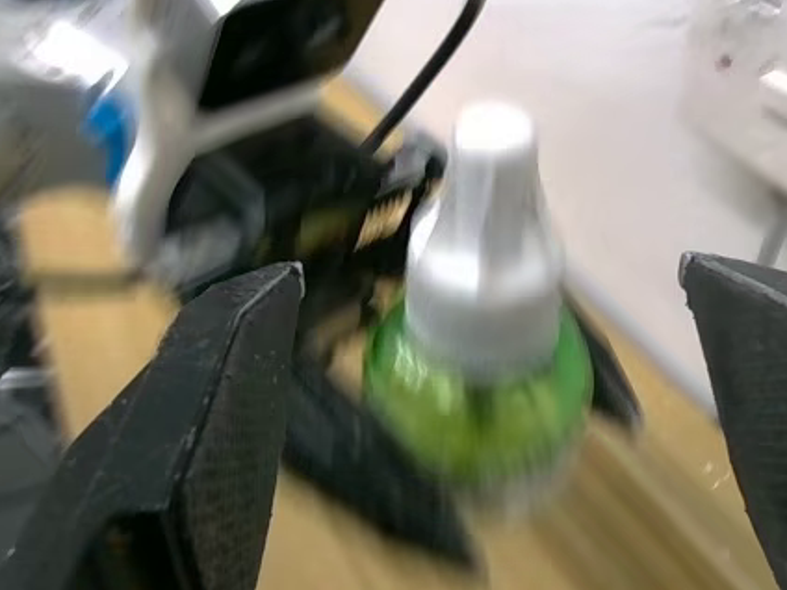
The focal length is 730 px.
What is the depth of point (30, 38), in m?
0.225
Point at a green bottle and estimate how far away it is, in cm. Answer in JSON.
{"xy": [476, 373], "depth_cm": 12.4}
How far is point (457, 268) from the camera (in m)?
0.115
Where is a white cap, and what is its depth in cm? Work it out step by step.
Pixel: (483, 249)
Edges: (410, 237), (558, 244)
Size in the image = √((558 - 410)² + (244 - 237)²) = 148 px
Actual size ≈ 2.4 cm
Depth = focal length · actual size / size in the image = 730 · 2.4 / 148 = 11.8 cm
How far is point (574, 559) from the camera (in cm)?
34.1
